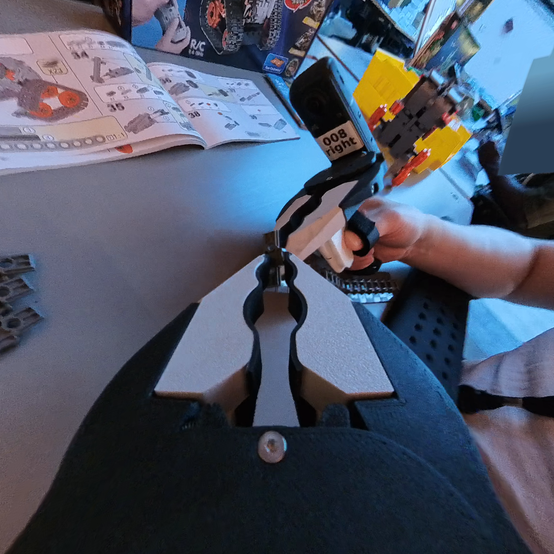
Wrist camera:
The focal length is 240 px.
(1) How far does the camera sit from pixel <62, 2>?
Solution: approximately 262 millimeters
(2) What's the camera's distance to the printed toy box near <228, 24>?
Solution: approximately 329 millimeters
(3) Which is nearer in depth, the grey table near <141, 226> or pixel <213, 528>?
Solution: pixel <213, 528>
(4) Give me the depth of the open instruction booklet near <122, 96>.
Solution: approximately 217 millimeters
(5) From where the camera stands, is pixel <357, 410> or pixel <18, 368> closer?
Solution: pixel <357, 410>
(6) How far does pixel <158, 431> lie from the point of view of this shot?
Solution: approximately 56 millimeters
